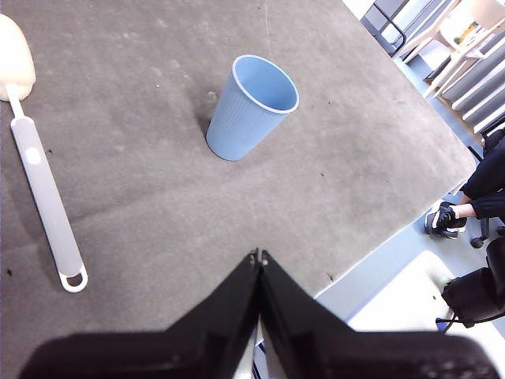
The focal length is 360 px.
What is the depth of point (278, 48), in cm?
66.7
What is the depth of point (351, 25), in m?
0.912
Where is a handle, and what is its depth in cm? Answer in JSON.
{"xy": [65, 253], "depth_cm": 29.0}
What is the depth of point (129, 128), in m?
0.403
